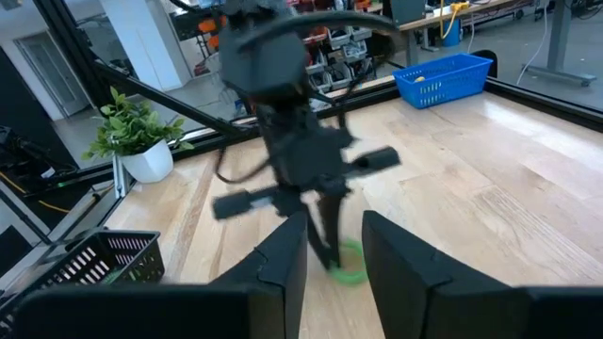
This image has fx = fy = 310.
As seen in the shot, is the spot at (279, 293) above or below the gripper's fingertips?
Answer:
below
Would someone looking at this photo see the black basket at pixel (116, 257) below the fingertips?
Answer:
yes
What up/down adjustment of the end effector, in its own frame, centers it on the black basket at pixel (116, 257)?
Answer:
down 0.180 metres
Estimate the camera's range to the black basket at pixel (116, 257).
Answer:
about 0.381 metres
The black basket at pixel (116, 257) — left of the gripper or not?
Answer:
yes
